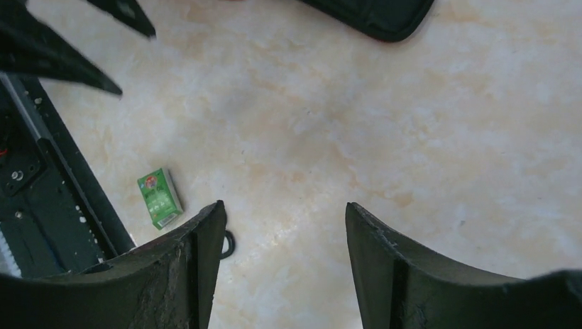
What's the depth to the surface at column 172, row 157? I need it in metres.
It's 0.381m away.
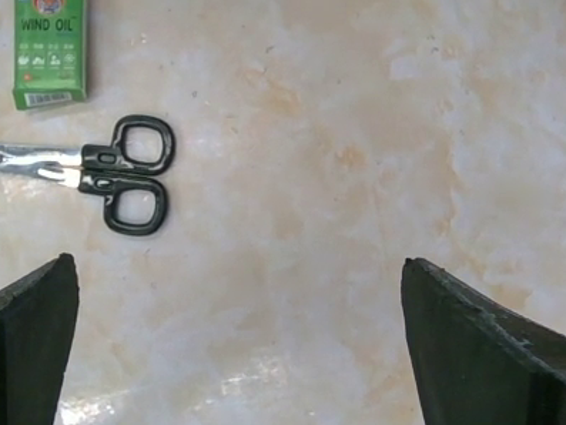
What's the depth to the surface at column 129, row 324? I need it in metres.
It's 0.324m away.
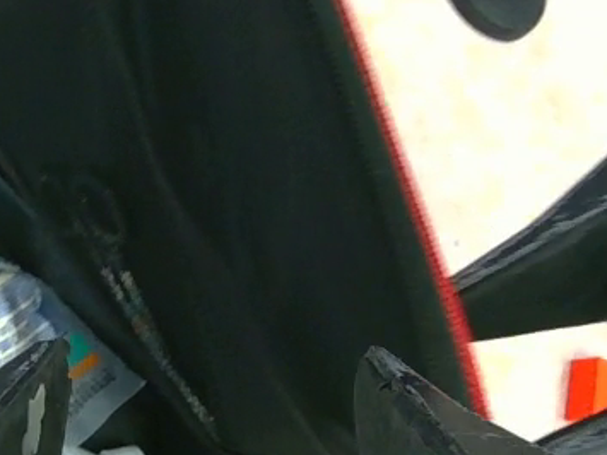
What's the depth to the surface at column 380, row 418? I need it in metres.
It's 0.125m away.
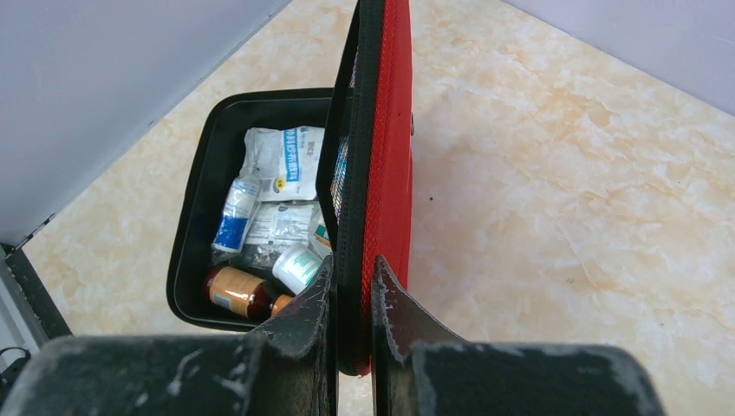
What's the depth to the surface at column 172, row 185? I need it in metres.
It's 0.505m away.
